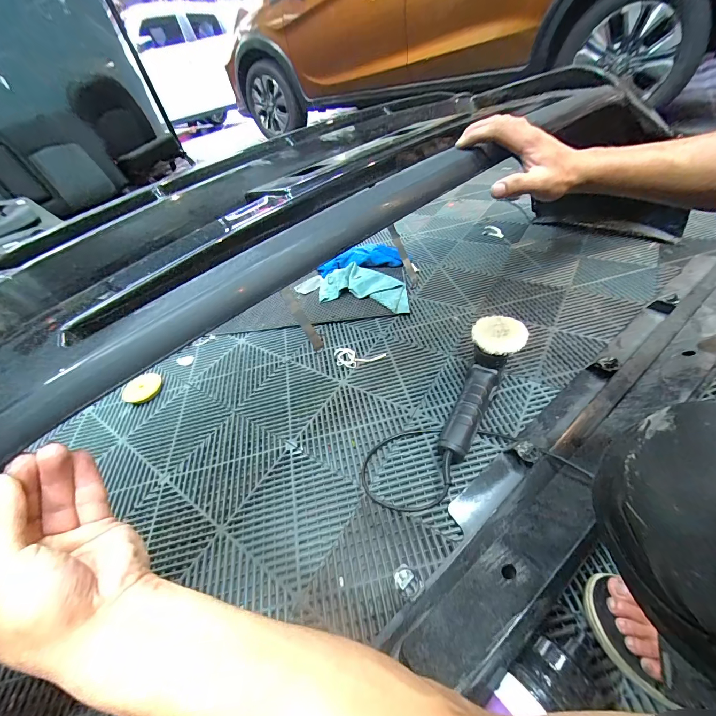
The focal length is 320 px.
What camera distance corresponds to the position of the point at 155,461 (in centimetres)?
72.4

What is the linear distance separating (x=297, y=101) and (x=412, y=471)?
2.734 meters

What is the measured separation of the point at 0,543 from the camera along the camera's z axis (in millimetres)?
176

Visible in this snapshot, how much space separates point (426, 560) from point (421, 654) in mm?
125

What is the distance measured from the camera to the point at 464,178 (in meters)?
0.390

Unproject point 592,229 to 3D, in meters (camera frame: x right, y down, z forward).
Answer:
(0.810, -0.444, 1.104)

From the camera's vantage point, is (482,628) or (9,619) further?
(482,628)

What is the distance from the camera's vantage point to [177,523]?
61.4cm

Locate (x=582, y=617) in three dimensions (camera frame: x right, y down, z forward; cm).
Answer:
(30.7, 35.5, 43.8)

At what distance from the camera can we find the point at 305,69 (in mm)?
1976

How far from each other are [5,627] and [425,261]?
1.151 meters

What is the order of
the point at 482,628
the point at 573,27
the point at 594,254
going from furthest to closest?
the point at 573,27 → the point at 594,254 → the point at 482,628

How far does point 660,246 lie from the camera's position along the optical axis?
98.8cm

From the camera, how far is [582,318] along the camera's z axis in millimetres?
835

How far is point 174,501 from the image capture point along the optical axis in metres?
0.649

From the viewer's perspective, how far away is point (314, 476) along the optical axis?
2.094 ft

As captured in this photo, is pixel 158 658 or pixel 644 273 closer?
pixel 158 658

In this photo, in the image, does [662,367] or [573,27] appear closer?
[662,367]

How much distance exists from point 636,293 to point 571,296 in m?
0.155

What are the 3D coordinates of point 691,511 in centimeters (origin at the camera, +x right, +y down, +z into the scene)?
(20.0, 9.2, 19.2)

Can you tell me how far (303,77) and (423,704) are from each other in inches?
111.60

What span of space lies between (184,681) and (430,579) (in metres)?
0.403

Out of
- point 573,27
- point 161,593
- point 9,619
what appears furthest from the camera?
point 573,27
